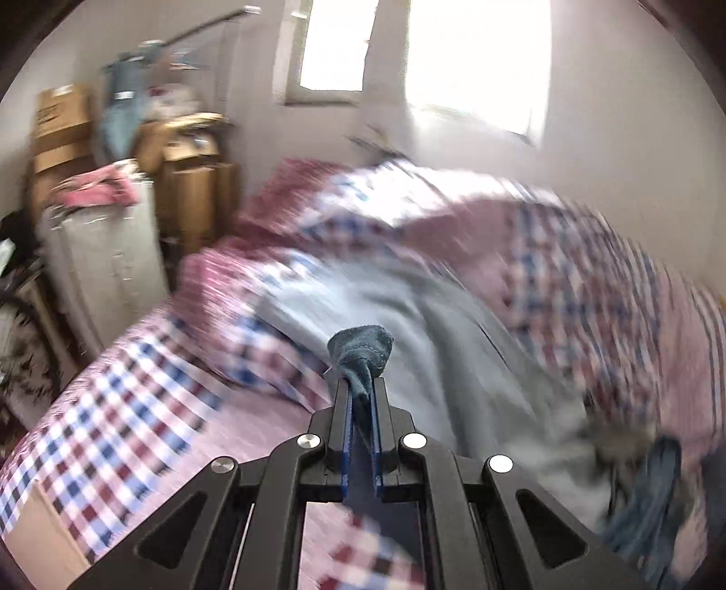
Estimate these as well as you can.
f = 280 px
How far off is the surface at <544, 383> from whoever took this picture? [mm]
Around 363 mm

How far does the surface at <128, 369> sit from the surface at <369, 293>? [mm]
Around 456 mm

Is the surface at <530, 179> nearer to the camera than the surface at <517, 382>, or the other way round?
The surface at <517, 382>

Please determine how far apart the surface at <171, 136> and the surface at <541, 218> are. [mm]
Around 1108 mm

